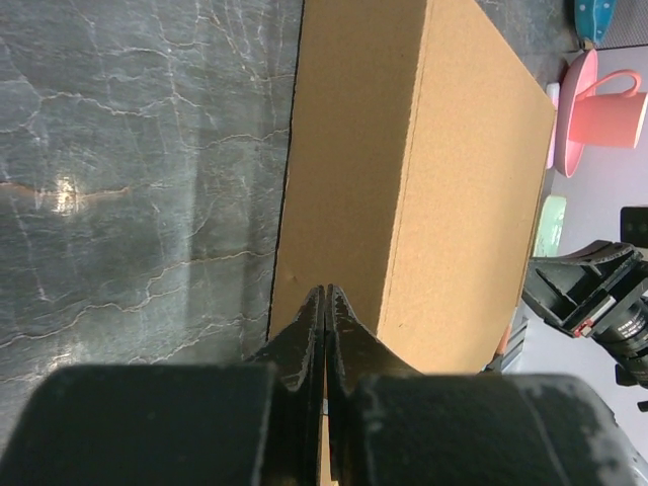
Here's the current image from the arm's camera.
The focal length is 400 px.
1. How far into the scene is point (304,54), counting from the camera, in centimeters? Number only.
17.7
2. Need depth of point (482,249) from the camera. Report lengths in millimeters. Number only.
258
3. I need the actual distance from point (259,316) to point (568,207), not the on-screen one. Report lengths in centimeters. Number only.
72.1
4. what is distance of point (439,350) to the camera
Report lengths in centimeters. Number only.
23.4
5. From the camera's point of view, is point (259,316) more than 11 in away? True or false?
false
